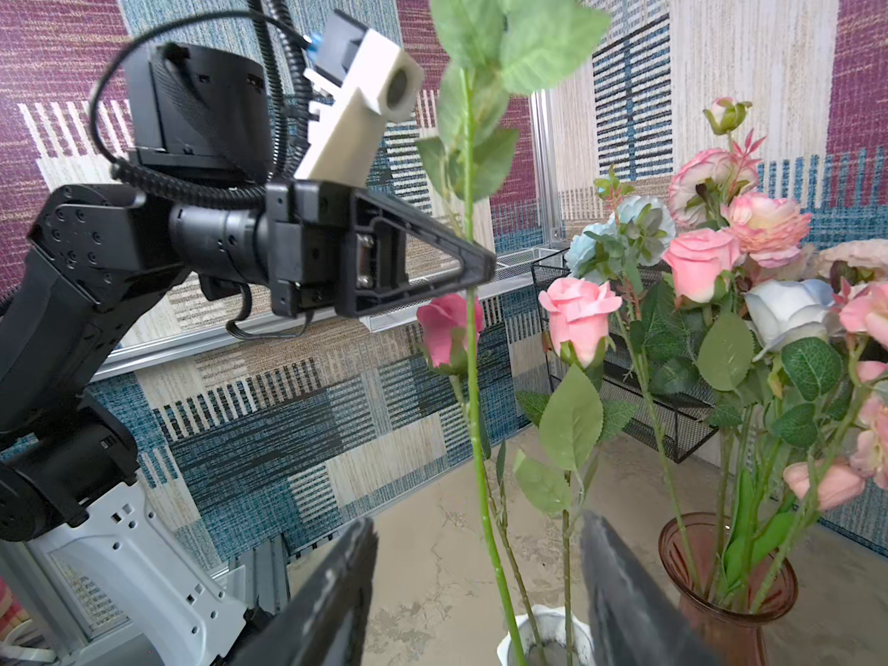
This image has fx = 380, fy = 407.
Would it be wrong to deny that the white vase is to the left of the pink rose seen at (701, 253), from the camera's perspective?
Answer: yes
Which side of the pink rose seen at (701, 253) is the white vase on, right or left?
Answer: left
Cropping away the lower part of the picture bit by bit, which of the white vase or the pink rose seen at (701, 253) is the last to remain?
Answer: the pink rose
